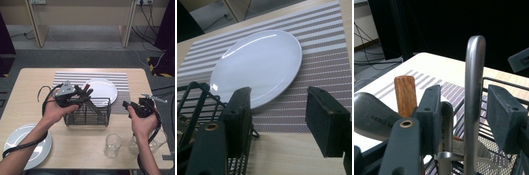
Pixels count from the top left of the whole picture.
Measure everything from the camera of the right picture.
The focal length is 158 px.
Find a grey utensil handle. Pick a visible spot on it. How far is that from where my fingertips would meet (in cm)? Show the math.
Where the fingertips would meet: pixel (466, 97), depth ≈ 11.2 cm
Grey utensil handle: pixel (368, 116), depth ≈ 7.3 cm
Forward = object depth - fingertip depth = 7.3 - 11.2 = -3.9 cm
Right of the fingertips ≈ -4.9 cm
Down from the fingertips ≈ 0.7 cm
Straight-line distance = √(forward² + right² + down²) = √((-3.9)² + (-4.9)² + 0.7²) = 6.3 cm
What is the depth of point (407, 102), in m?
0.125
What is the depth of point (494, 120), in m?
0.087
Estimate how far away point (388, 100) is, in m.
0.372
